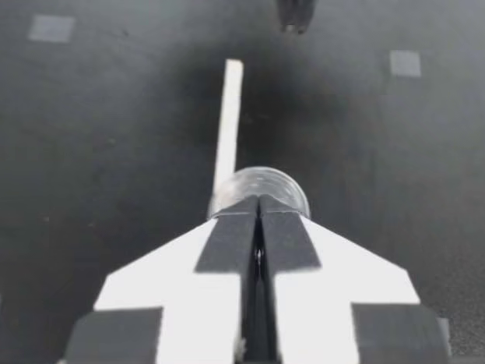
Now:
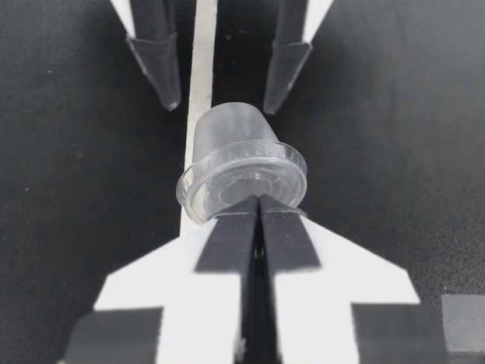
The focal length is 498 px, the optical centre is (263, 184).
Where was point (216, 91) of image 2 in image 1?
[238, 160]
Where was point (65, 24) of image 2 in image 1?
[125, 105]
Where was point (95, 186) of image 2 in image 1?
[144, 227]
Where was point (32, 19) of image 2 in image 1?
[100, 101]
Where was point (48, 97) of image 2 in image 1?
[111, 159]
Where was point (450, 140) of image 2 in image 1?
[418, 198]
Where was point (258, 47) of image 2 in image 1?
[270, 125]
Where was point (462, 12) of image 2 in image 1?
[426, 102]
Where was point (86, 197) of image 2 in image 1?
[137, 235]
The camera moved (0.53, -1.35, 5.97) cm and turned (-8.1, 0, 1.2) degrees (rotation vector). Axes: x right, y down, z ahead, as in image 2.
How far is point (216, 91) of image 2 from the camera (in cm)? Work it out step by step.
Match in image 1: (238, 160)
Lens distortion: small
Without the rotation = (238, 160) rotated by (8.1, 0, -1.2) degrees = (236, 89)
Shift in x = 236 - 216 = 20 px
Pixels from centre = 236 - 263 = -27 px
Depth = (focal length × move right - pixels from centre × move ahead) / shift = (498 × 0.53 - (-27) × 5.97) / 20 = (263.94 - (-161.19)) / 20 = 425.13 / 20 = 21.3 cm
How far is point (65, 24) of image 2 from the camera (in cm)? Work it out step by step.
Match in image 1: (125, 105)
Lens distortion: small
Without the rotation = (125, 105) rotated by (8.1, 0, -1.2) degrees = (118, 34)
Shift in x = 118 - 65 = 53 px
Pixels from centre = 118 - 263 = -145 px
Depth = (focal length × move right - pixels from centre × move ahead) / shift = (498 × 0.53 - (-145) × 5.97) / 53 = (263.94 - (-865.65)) / 53 = 1129.59 / 53 = 21.3 cm
